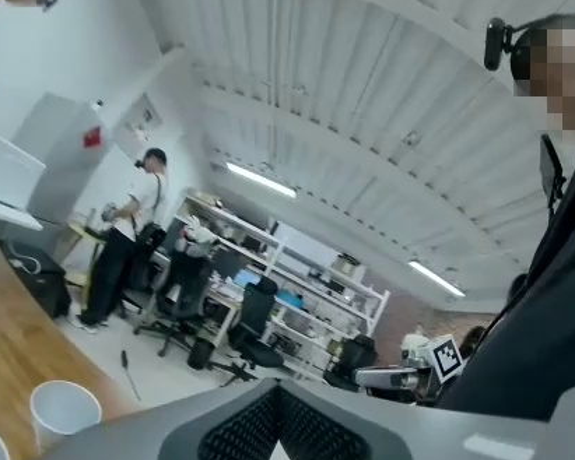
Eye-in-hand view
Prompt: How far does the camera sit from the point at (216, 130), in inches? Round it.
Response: Looks like 132 in.

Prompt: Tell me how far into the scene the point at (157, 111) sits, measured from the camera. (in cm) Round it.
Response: 207 cm from the camera.

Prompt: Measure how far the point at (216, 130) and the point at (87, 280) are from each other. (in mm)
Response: Just about 2908 mm.

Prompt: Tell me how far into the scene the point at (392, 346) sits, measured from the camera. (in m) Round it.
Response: Its depth is about 3.89 m.

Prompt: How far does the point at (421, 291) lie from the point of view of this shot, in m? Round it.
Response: 3.86 m, roughly.

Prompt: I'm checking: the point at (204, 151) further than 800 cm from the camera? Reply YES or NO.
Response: NO.

